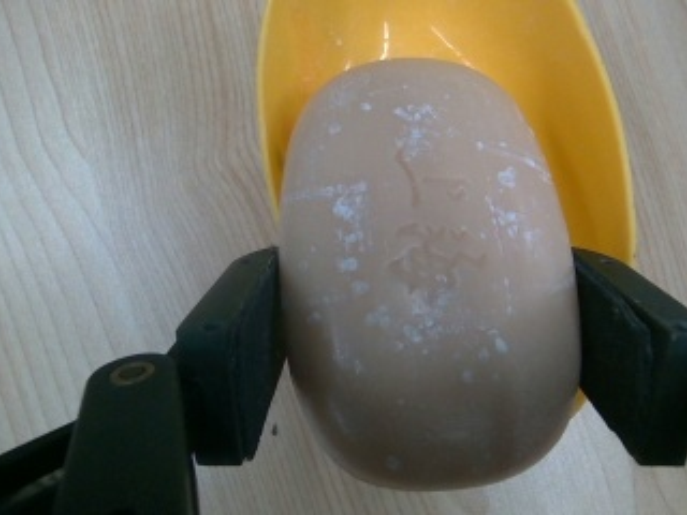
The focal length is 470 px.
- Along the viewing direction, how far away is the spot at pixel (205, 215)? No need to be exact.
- Around 16 centimeters
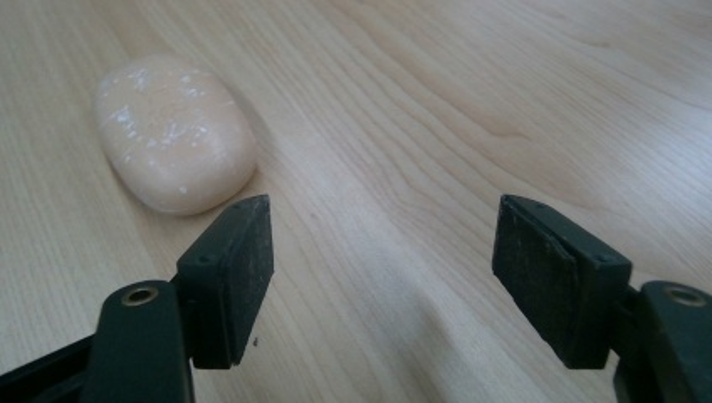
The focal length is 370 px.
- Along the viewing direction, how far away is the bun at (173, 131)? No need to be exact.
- Around 15 centimeters
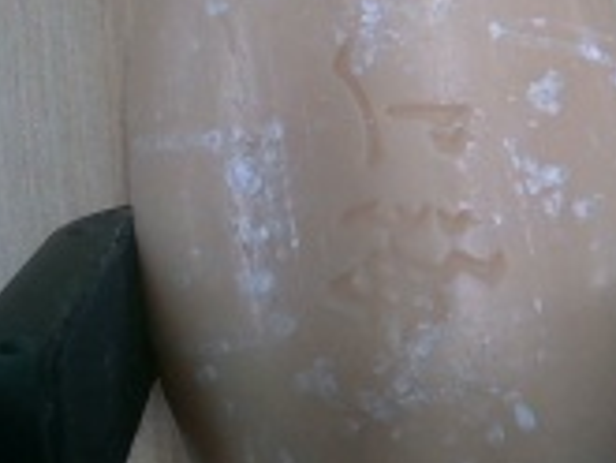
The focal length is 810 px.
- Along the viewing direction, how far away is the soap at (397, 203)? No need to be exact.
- Around 7 centimeters
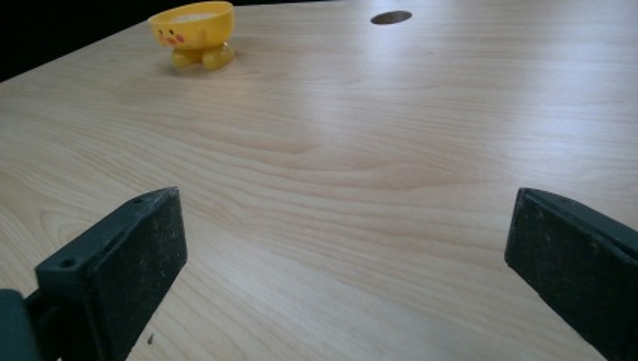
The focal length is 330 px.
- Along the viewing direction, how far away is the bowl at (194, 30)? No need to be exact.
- Around 34 centimeters
